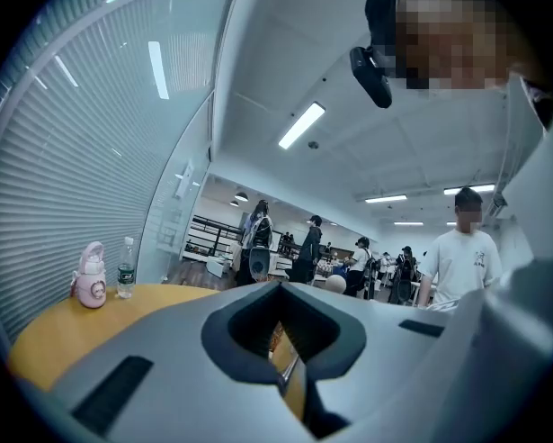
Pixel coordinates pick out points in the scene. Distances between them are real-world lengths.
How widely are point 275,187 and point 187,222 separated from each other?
2393mm

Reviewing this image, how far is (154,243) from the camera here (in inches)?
44.23

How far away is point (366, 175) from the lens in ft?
11.900

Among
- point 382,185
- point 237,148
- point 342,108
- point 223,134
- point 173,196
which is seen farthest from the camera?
point 382,185

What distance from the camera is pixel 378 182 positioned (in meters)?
3.730

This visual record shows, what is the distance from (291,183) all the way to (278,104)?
2.134 metres

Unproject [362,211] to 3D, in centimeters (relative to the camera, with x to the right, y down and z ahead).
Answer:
(386.7, -44.9, 545.2)

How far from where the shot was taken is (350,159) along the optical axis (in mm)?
3304

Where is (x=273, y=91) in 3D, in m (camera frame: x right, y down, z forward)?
(-0.062, -2.449, 1.952)

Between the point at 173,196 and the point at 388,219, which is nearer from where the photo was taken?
the point at 173,196

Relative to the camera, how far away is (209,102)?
111.3cm

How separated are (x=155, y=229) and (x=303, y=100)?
309.9cm

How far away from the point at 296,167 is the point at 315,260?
2.860 meters

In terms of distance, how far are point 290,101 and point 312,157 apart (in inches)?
71.23

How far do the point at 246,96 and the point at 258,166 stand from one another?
1.714 meters

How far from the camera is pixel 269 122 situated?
2768 millimetres

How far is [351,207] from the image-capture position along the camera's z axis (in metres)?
5.101

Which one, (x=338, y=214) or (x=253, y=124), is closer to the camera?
(x=253, y=124)

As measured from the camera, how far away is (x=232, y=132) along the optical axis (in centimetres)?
310.5

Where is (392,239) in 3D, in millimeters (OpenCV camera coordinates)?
(4776, 793, 4557)

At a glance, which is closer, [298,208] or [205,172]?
[205,172]

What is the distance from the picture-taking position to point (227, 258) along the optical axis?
311.4 centimetres

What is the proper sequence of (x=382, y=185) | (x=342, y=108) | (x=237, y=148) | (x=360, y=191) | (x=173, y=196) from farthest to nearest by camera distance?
(x=360, y=191) > (x=382, y=185) > (x=237, y=148) > (x=342, y=108) > (x=173, y=196)
